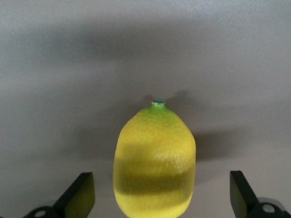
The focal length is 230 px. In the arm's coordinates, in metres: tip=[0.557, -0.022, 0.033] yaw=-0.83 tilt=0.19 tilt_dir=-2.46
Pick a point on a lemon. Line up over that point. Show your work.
Lemon: pixel (155, 163)
Where the gripper would land: (162, 174)
Gap right in the image ≈ -0.003 m
Gap up in the image ≈ 0.019 m
Image right, in the arm's axes = (cos(yaw), sin(yaw)) = (cos(-0.83), sin(-0.83)) = (0.675, -0.738)
Image up, in the arm's axes = (-sin(yaw), cos(yaw)) = (0.738, 0.675)
Move = gap right × image right + gap up × image up = -0.003 × (0.675, -0.738) + 0.019 × (0.738, 0.675) = (0.012, 0.015) m
Target = tip + move = (0.557, -0.022) + (0.012, 0.015) = (0.569, -0.007) m
Distance to move = √(0.012² + 0.015²) = 0.019 m
Lined up to begin with (within 0.02 m)? 0.019 < 0.02, so yes
